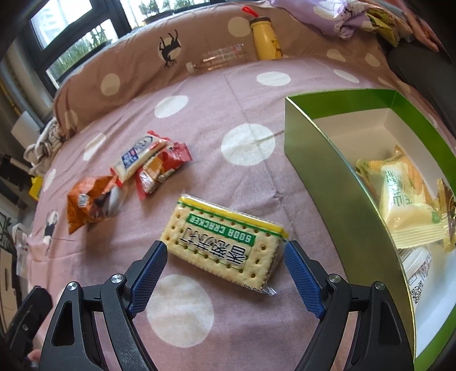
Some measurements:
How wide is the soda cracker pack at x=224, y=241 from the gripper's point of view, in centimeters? 5.4cm or so.
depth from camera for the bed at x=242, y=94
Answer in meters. Its depth is about 0.262m.
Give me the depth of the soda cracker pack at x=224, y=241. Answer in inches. I'd estimate 5.4in.
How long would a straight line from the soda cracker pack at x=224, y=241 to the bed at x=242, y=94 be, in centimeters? roughly 24.4cm
